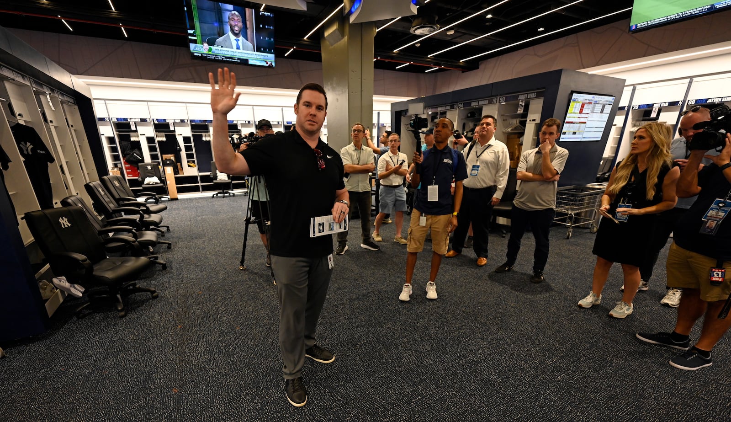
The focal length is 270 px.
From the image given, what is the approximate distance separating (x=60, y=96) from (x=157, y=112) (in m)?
3.45

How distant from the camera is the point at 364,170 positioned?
134 inches

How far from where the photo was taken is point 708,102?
221 inches

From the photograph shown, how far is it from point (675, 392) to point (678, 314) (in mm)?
631

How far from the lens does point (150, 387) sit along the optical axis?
1.74 meters

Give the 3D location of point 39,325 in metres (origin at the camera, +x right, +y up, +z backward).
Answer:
(-2.65, -0.93, -2.19)

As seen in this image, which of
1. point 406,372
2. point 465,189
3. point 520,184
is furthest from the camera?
point 465,189

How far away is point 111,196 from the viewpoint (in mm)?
4363

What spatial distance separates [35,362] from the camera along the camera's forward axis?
6.41 feet

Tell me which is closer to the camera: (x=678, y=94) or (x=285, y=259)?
(x=285, y=259)

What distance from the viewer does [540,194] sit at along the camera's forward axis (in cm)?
290

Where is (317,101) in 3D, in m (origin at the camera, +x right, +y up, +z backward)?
(-0.25, 0.57, -1.41)

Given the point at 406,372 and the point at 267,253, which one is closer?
the point at 406,372

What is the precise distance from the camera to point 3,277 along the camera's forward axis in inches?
79.6

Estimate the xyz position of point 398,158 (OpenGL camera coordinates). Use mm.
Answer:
(530, 853, -4359)

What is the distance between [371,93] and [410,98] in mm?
7810

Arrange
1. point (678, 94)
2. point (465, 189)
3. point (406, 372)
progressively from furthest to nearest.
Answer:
point (678, 94) → point (465, 189) → point (406, 372)

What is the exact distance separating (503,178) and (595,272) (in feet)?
4.58

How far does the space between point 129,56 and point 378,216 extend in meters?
8.26

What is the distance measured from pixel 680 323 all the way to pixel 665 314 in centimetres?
68

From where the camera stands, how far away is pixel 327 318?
2459 mm

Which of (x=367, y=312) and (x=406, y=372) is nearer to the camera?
(x=406, y=372)

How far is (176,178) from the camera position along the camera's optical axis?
28.6 ft
